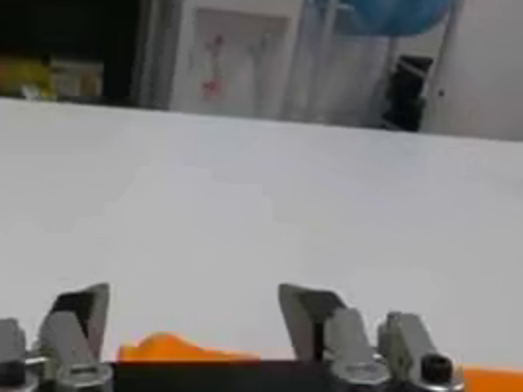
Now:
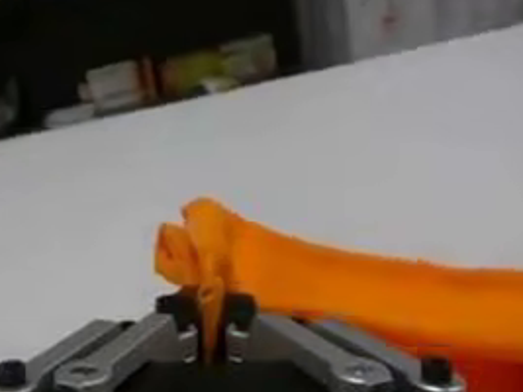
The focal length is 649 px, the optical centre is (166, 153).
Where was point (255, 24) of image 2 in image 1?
[93, 49]
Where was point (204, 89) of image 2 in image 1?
[25, 96]
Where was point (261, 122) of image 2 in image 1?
out of view
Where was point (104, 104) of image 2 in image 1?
out of view
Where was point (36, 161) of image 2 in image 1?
out of view
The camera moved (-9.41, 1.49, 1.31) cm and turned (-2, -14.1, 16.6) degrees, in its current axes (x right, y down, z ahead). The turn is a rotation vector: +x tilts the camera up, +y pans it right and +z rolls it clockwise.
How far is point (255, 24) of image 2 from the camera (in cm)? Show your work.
Same point in image 1: (93, 49)
Lens distortion: small
Without the rotation = (93, 49) rotated by (2, 14.1, -16.6) degrees = (221, 28)
Disparity in x = 221 − 255 = -34 px
Pixels from centre = 221 − 166 = 55 px
Depth = (focal length × move right − pixels from centre × move ahead) ÷ disparity = (649 × (-9.41) − 55 × 1.31) ÷ (-34) = (-6107.09 − 72.05) ÷ (-34) = -6179.14 ÷ (-34) = 181.7 cm
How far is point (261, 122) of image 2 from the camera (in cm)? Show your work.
Same point in image 1: out of view, so can't triangulate
Depth ≈ 56.2 cm
